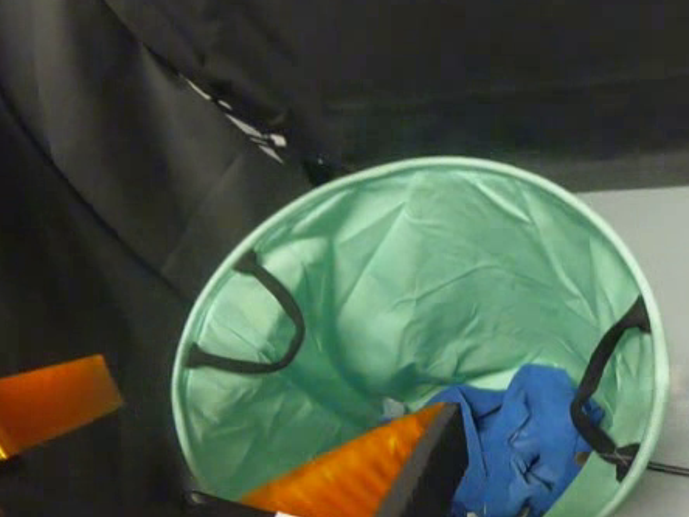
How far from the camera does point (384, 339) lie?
0.595 meters

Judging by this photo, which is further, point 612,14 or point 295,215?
point 612,14

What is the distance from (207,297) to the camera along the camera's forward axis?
0.452 m

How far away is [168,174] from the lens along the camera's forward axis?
3.397 feet

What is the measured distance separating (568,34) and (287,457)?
81.9 centimetres

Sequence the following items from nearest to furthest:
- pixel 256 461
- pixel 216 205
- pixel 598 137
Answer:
pixel 256 461, pixel 598 137, pixel 216 205

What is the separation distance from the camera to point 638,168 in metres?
0.939

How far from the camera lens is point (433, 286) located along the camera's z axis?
56.6 centimetres

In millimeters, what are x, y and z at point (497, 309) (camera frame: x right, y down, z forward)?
(186, 74, 600)

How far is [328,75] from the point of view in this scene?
3.106ft

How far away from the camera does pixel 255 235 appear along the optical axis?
0.472 m

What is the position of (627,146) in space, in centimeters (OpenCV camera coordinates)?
(58.2, -26.7, 90.0)

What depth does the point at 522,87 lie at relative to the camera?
84.3cm

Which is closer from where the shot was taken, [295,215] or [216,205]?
[295,215]

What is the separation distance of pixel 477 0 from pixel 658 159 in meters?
0.574

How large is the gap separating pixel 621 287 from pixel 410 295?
0.891 ft

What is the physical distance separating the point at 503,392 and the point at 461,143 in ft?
2.027

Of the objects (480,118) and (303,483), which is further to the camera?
(480,118)

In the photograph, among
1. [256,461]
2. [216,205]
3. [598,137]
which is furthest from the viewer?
[216,205]

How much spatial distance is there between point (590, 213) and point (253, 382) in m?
0.349

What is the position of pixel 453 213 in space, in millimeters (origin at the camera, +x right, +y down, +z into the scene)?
(110, -51, 494)

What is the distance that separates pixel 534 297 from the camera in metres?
0.555

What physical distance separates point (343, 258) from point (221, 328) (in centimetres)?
15.8
